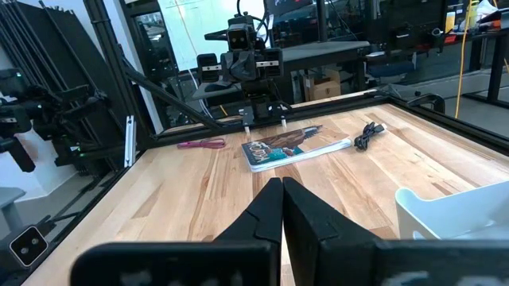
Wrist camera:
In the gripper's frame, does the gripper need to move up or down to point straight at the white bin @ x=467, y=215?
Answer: down
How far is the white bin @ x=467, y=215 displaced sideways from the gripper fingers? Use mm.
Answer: 210 mm to the right
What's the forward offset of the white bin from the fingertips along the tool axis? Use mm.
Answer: 131 mm
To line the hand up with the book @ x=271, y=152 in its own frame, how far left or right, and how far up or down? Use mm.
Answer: 15 mm to the right / 158 mm down
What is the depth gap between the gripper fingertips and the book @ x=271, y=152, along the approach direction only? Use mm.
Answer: 416 mm
